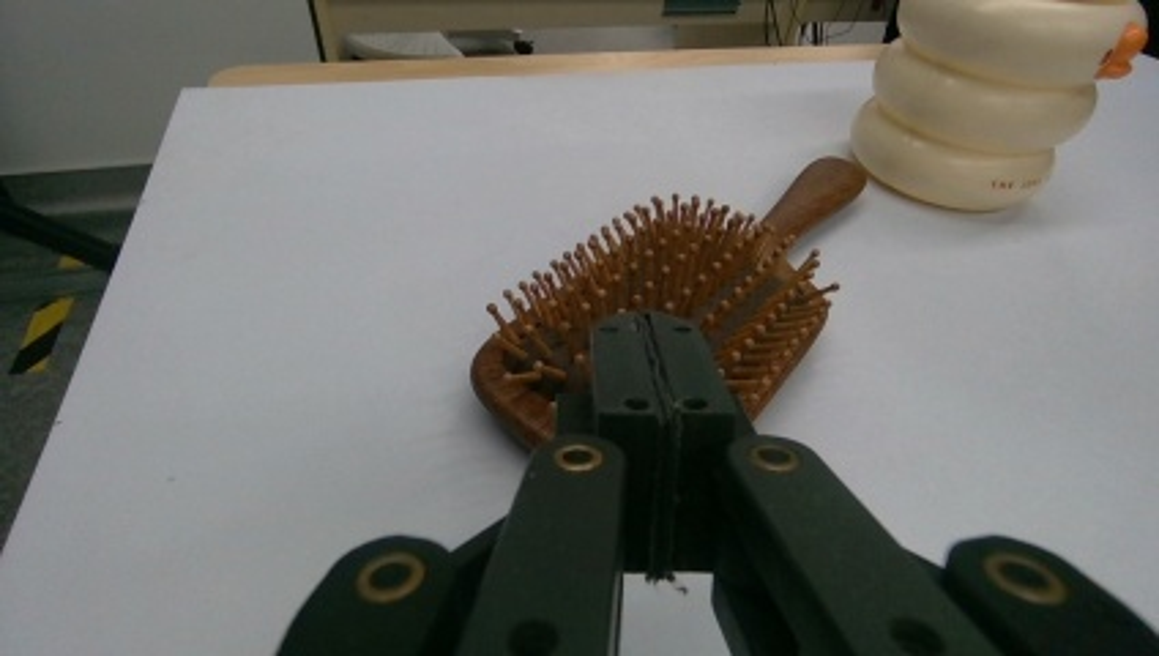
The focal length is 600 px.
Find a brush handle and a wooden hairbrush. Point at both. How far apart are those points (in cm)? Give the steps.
Brush handle: pixel (826, 184), depth ≈ 28.8 cm
Wooden hairbrush: pixel (687, 258), depth ≈ 19.6 cm
Offset in the image plane ≈ 9.7 cm
Depth offset = 28.8 − 19.6 = 9.2 cm
Total distance = √(offset in the image plane² + depth offset²) = √(9.7² + 9.2²) = 13.4 cm
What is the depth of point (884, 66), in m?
0.31
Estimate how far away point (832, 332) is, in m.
0.23
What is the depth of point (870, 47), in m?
0.56
